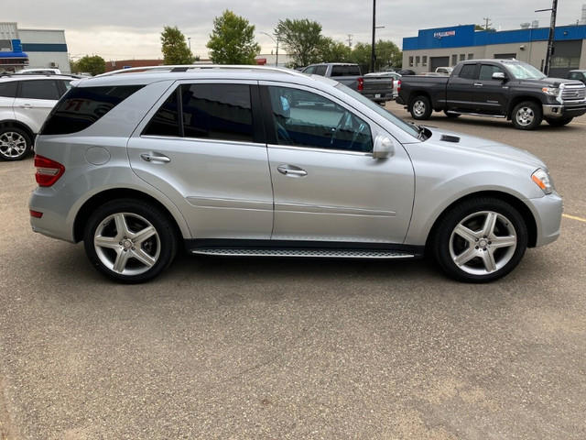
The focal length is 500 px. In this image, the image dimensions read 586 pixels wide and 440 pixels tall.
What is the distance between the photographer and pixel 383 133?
4.00 metres

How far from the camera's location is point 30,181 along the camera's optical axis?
8570 mm

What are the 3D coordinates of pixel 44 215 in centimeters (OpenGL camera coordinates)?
(-208, 3, -419)

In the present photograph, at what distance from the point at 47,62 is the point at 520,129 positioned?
230 ft

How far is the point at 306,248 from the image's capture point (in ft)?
13.6

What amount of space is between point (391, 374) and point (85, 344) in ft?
6.57

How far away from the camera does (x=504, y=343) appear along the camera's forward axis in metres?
3.28

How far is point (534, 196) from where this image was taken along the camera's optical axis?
399cm

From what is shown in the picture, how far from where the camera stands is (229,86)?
13.4 feet

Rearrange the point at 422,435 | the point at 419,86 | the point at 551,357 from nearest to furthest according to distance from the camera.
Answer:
1. the point at 422,435
2. the point at 551,357
3. the point at 419,86

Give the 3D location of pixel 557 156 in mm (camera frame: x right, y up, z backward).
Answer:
(5350, 1289, -10117)

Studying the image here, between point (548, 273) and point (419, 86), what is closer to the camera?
point (548, 273)

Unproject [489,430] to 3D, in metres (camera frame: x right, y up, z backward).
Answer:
(0.98, -1.05, -2.50)

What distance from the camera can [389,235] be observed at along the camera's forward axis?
4.07 m

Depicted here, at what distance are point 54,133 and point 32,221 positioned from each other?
78cm

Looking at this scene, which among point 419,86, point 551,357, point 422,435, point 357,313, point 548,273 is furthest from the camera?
point 419,86

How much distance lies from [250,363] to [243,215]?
4.37 feet

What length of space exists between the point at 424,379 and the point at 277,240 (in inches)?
66.1

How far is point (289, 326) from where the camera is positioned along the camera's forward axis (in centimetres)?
353

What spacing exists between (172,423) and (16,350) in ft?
4.55

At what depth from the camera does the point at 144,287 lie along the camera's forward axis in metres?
4.20

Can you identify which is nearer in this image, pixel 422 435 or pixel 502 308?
pixel 422 435

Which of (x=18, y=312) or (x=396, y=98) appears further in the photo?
(x=396, y=98)
